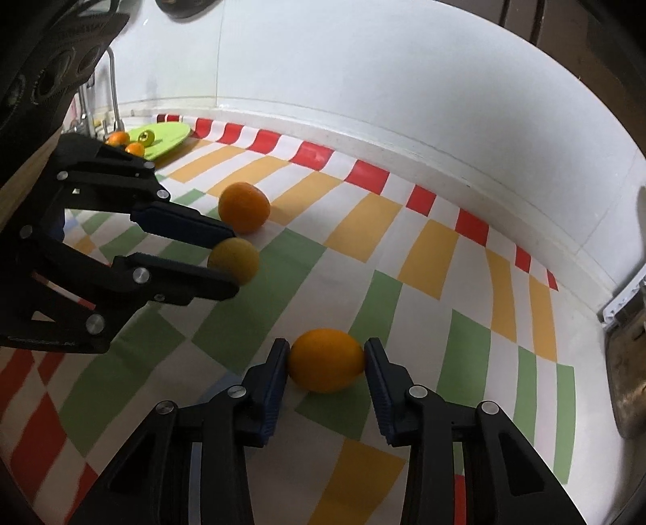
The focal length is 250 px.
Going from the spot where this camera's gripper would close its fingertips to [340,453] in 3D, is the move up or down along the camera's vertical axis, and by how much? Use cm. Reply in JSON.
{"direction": "down", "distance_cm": 5.1}

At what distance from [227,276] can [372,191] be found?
0.20m

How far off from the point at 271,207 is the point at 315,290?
0.319 ft

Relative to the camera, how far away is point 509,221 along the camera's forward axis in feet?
0.77

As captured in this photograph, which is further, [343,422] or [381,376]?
[343,422]

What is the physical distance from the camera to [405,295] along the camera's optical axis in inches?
6.89

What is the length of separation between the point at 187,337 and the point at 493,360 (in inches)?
8.25

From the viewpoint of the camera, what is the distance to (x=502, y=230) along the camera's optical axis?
0.801 feet

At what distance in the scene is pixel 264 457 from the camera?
9.4 centimetres

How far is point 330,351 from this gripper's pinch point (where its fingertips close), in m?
0.02

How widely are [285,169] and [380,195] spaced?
111 mm

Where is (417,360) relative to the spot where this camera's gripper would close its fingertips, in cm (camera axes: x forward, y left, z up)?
(1.3, -5.5, -1.5)

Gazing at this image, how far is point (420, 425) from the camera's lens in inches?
2.51

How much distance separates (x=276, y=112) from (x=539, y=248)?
0.40 metres

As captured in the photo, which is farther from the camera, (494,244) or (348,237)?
(494,244)

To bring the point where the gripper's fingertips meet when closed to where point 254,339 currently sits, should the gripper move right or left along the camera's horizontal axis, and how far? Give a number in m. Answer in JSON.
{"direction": "left", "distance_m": 0.042}

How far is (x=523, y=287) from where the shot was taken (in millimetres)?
206

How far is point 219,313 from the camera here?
14.1 cm

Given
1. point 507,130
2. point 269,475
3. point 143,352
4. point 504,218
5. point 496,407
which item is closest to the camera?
point 496,407

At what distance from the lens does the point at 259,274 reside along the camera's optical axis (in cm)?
16.5

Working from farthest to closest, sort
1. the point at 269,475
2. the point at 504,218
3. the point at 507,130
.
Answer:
the point at 504,218
the point at 507,130
the point at 269,475

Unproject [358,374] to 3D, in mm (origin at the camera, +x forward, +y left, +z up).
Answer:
(111, -15, -46)

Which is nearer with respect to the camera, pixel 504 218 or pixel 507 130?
pixel 507 130

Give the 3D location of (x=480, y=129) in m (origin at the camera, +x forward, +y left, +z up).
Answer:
(0.199, -0.169, 0.164)

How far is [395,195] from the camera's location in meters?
0.26

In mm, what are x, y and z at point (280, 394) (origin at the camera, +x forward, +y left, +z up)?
(92, 19, -47)

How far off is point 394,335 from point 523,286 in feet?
0.59
